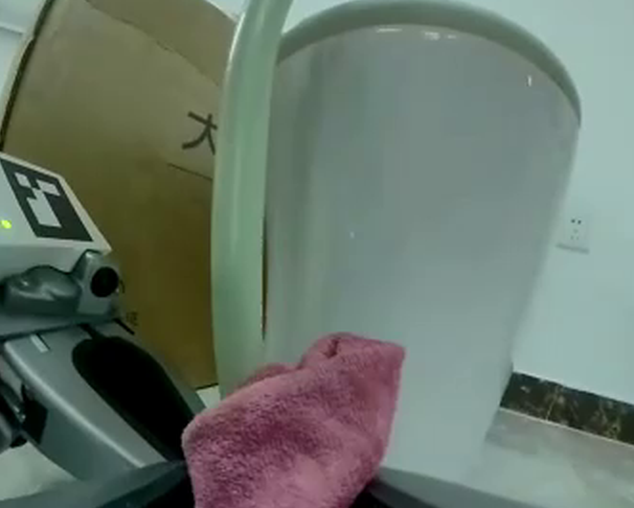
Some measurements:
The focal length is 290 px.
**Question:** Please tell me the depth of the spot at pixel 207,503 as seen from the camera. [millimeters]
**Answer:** About 56 millimeters.

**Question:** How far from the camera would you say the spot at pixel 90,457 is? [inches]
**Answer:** About 2.7 inches.

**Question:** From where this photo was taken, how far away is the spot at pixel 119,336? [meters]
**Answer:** About 0.130 meters.

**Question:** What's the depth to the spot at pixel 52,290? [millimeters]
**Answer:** About 100 millimeters.

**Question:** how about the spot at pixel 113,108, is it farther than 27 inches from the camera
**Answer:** Nope.

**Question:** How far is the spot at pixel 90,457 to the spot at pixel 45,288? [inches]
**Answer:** About 3.1 inches.

